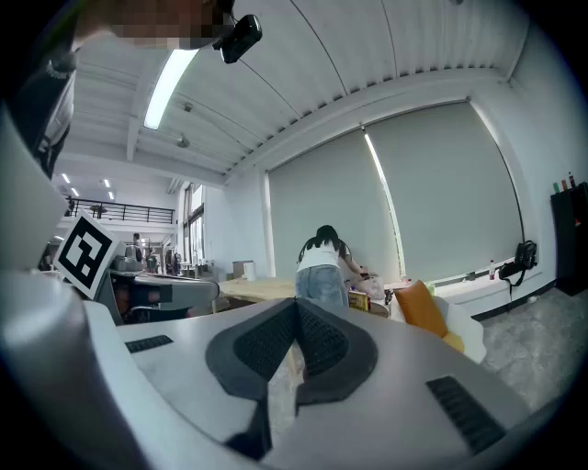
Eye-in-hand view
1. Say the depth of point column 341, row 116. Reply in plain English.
1.52 metres.
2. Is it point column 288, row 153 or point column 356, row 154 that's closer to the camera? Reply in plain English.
Point column 356, row 154, it seems.
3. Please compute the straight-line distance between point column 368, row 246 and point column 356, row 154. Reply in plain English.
I get 1.16 metres.
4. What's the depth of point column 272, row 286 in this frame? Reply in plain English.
That's 1.33 metres.
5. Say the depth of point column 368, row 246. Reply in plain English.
Depth: 1.50 metres.
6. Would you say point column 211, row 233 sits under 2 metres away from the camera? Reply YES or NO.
NO
